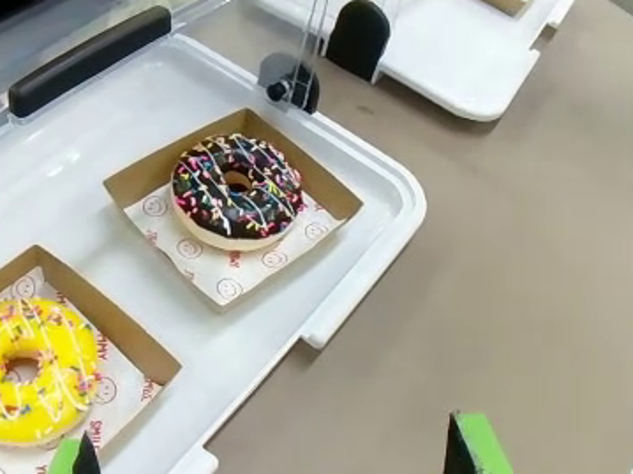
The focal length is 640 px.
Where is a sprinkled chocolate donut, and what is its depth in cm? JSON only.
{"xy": [237, 191], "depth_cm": 44.8}
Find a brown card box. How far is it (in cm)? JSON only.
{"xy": [104, 314], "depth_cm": 38.7}
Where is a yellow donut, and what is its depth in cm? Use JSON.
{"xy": [6, 411], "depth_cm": 33.1}
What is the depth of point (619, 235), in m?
0.55
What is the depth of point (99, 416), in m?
0.36
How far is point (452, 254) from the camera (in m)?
0.49
